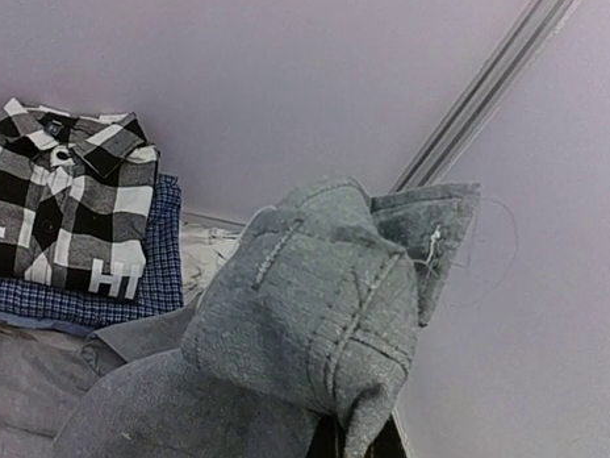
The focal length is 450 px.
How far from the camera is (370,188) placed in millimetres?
651

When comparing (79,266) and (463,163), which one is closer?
(79,266)

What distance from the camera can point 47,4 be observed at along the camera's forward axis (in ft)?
1.239

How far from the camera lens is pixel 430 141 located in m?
0.599

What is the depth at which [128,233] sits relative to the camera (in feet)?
1.285

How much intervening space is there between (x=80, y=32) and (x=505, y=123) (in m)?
0.505

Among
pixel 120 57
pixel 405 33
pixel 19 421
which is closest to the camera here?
pixel 19 421

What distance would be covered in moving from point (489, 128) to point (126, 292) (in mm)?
462

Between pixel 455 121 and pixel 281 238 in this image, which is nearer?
pixel 281 238

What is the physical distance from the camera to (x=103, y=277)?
36.0 cm

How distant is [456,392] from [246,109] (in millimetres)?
420

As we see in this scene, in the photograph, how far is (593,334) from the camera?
360 mm

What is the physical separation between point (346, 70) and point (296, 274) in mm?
457

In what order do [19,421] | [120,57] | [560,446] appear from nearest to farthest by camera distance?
1. [19,421]
2. [560,446]
3. [120,57]

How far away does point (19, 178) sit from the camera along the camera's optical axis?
1.164 ft

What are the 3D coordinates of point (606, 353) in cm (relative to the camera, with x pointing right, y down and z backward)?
(27.5, 11.9, -34.3)

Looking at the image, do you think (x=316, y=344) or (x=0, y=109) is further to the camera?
(x=0, y=109)

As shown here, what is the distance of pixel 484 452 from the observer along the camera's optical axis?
0.438m

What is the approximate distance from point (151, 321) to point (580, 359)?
0.404 meters

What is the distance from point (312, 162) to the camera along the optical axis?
59.6 centimetres

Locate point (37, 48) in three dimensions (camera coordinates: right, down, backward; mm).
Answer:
(-295, -190, -408)

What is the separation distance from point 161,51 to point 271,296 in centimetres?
43.4

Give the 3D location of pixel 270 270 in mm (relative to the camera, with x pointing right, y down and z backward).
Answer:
(-7, 9, -97)
